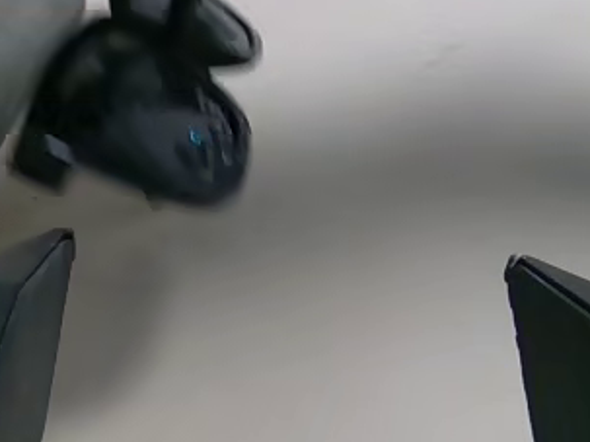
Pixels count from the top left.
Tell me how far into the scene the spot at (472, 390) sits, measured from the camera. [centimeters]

21.3 centimeters

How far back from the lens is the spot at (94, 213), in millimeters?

246 millimeters

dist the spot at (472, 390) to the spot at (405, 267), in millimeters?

45 millimeters

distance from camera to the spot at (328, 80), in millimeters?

307 millimeters

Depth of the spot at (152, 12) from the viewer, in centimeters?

23.0 centimeters

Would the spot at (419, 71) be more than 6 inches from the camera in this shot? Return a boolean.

true

